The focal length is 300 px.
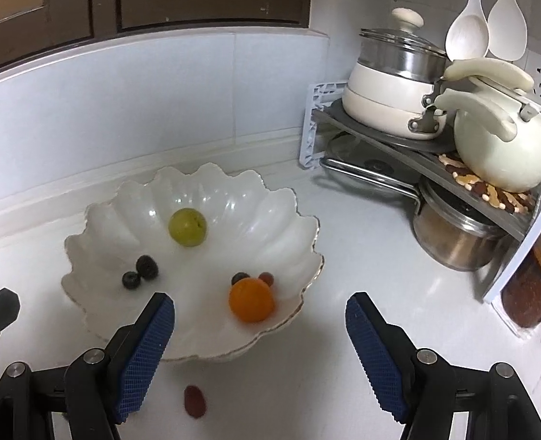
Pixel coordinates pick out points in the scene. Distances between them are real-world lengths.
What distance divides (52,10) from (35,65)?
9.9 cm

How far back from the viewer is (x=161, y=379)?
0.240 meters

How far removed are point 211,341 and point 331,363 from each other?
12.1 cm

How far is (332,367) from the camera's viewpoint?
0.866ft

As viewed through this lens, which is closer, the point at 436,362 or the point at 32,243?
the point at 436,362

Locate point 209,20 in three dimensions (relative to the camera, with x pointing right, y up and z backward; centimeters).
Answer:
(-10.1, 33.6, -41.0)

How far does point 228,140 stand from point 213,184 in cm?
13.9

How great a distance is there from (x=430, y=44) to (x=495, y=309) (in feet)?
1.242

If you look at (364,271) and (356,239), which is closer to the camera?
(364,271)

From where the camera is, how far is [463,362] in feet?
0.849

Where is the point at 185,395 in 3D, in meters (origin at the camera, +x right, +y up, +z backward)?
(-0.074, -0.157, -0.223)

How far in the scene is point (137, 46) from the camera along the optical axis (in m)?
0.332

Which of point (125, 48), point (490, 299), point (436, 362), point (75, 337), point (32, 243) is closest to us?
point (436, 362)

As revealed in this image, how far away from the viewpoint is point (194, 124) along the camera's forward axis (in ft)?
1.487

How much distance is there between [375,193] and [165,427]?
477mm

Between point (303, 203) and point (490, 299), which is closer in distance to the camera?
point (490, 299)

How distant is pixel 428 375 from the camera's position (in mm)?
65

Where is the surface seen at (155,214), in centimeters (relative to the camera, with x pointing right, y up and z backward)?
(-15.6, 0.7, -38.2)

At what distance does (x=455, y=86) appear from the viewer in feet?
1.042

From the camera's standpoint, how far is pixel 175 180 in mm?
392

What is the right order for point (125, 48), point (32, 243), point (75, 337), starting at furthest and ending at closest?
point (32, 243) → point (125, 48) → point (75, 337)

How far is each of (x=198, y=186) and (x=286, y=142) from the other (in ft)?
0.742

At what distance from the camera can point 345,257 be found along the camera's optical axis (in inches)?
15.13
